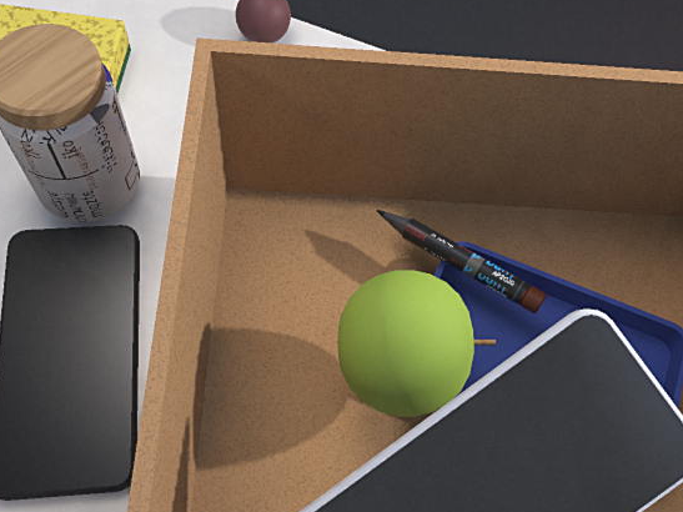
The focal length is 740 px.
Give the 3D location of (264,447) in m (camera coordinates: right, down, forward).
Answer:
(-0.040, 0.100, 0.382)

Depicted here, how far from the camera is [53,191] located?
0.404 metres

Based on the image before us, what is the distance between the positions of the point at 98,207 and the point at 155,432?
0.195 metres

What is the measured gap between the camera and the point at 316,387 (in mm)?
399

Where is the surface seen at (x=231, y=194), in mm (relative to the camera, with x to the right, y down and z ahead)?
(-67, -37, 451)

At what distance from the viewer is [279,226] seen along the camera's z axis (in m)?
0.443

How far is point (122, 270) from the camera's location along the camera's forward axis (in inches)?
16.40

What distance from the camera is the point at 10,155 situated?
0.456 metres

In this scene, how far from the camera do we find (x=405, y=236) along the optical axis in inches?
16.37

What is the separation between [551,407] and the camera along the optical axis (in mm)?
279

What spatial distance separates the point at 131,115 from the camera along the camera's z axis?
0.476 m

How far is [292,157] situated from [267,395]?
0.133 meters

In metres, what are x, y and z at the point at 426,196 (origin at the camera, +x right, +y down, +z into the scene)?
(0.051, -0.036, 0.455)

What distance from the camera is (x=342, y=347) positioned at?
1.114 feet

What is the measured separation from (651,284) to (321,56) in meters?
0.240
